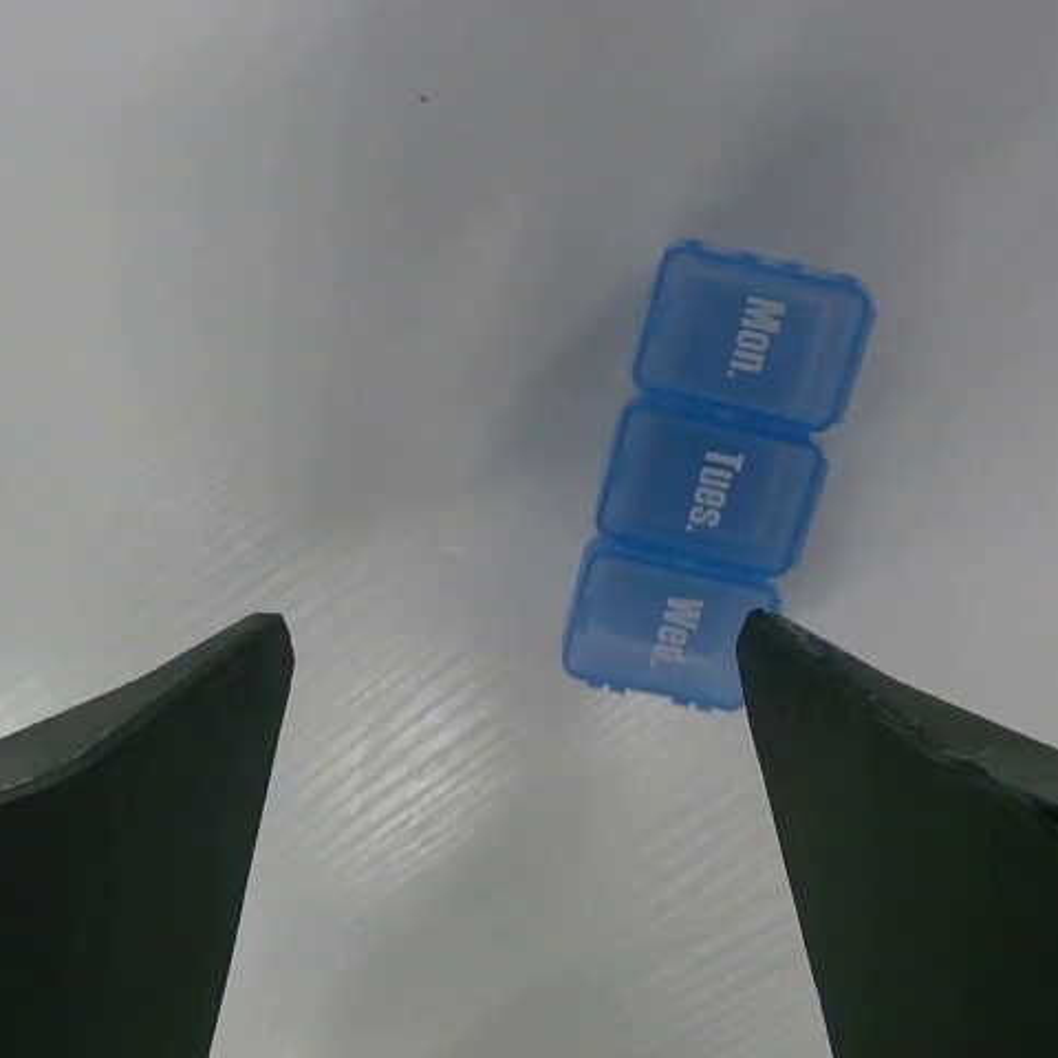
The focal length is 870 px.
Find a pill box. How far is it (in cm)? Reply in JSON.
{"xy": [752, 336], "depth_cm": 15.8}
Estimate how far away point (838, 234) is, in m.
0.177
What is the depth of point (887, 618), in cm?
19.4
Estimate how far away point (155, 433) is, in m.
0.190
